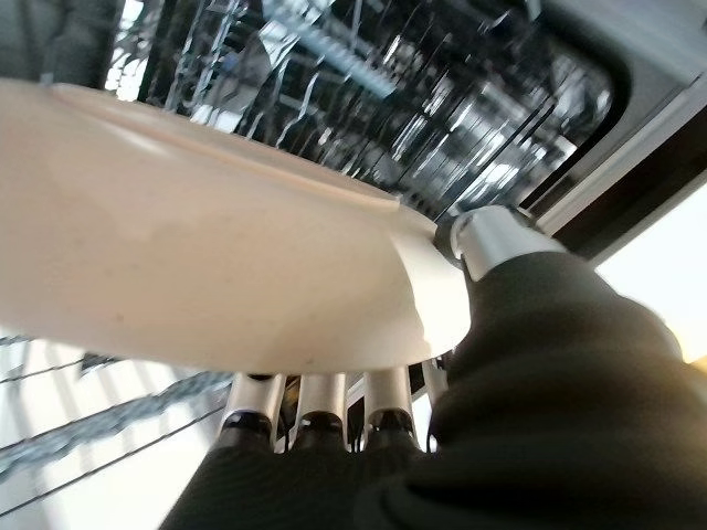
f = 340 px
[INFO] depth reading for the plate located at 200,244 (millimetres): 80
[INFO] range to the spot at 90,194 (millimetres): 75
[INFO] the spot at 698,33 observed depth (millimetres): 175
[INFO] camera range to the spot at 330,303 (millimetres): 90
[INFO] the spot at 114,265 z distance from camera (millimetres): 76
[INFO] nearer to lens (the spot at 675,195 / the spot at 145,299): spot at 145,299
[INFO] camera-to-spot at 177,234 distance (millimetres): 78
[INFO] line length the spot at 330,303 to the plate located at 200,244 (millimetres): 35
